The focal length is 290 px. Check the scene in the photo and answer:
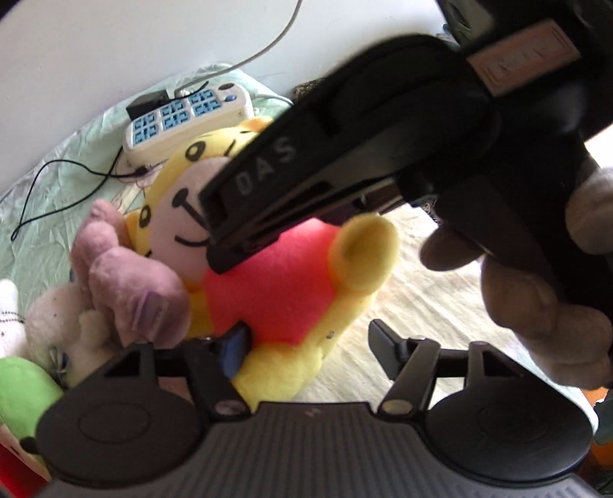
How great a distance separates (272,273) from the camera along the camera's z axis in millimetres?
134

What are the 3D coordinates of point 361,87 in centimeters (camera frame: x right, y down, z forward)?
(0.9, -3.4, 5.0)

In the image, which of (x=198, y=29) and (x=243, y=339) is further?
(x=198, y=29)

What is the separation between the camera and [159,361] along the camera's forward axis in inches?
3.27

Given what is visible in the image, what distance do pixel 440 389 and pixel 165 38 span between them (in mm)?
633

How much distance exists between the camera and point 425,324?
0.190 metres

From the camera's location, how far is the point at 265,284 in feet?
0.440

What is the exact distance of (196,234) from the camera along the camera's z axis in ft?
0.470

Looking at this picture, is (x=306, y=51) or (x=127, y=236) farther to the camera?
(x=306, y=51)

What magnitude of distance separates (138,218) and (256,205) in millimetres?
146

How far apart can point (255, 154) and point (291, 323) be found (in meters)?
0.090

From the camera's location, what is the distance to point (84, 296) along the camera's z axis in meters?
0.141

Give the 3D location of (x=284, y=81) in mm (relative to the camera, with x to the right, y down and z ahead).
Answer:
(-74, -417, 590)

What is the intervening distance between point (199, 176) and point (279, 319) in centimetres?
9.2

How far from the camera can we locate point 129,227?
0.171m

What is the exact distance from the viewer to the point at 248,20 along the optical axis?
419 millimetres

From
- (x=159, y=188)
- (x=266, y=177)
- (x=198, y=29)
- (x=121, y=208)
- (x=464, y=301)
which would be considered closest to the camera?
(x=266, y=177)

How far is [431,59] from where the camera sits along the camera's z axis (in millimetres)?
45

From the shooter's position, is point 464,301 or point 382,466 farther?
point 464,301

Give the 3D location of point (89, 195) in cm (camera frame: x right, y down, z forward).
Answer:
(-28.4, -7.5, 26.9)

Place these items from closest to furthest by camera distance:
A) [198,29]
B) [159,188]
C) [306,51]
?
[159,188] → [198,29] → [306,51]

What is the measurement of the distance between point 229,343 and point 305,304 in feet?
0.137
